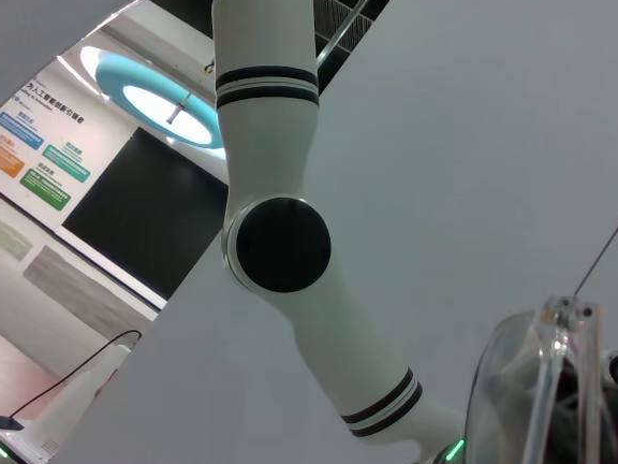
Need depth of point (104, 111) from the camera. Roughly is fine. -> 636 centimeters
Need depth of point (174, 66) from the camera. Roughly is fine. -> 418 centimeters
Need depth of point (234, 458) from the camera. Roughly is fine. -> 73 centimeters
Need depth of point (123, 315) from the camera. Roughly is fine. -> 483 centimeters
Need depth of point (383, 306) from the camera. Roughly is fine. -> 76 centimeters
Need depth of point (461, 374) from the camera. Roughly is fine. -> 72 centimeters
